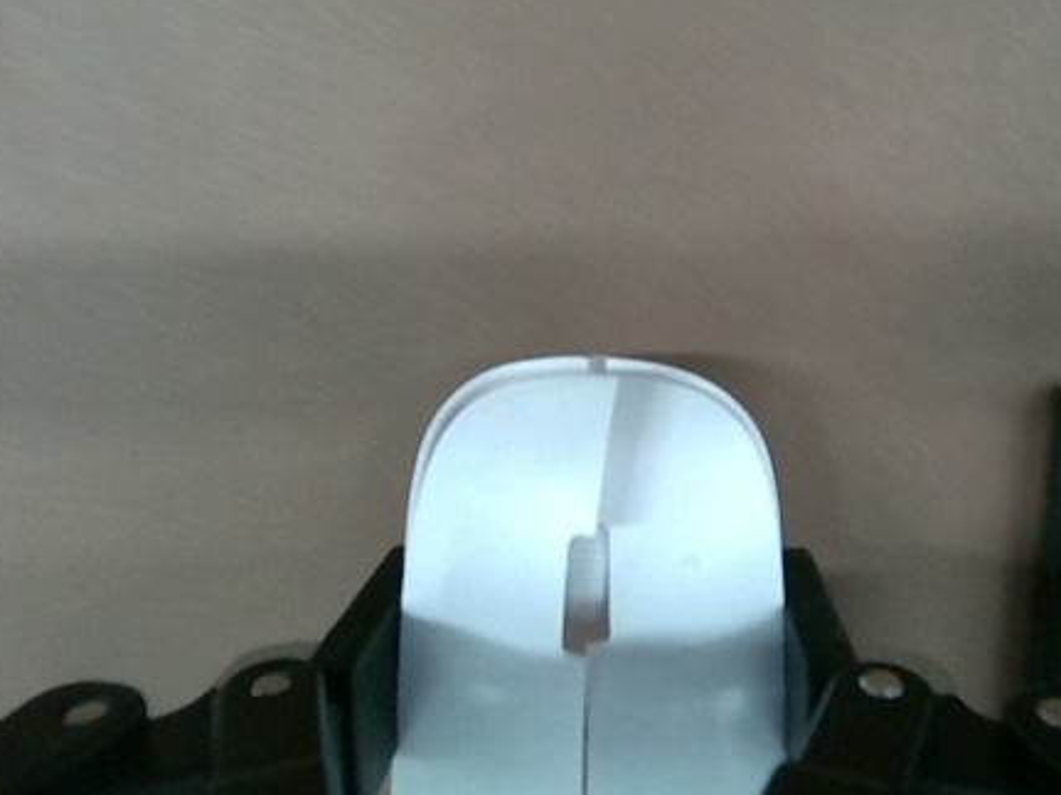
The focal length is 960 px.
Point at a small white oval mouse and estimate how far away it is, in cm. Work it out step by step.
Position in the image: (594, 584)
Opposite edges: (402, 605), (781, 605)
Span in the image = 781 - 402 = 379 px
Actual span: about 5.2 cm
Depth = focal length * actual span / span in the image = 960 * 5.2 / 379 = 13.2 cm
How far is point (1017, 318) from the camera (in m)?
0.154
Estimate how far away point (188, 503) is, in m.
0.165
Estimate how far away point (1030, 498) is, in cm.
15.7
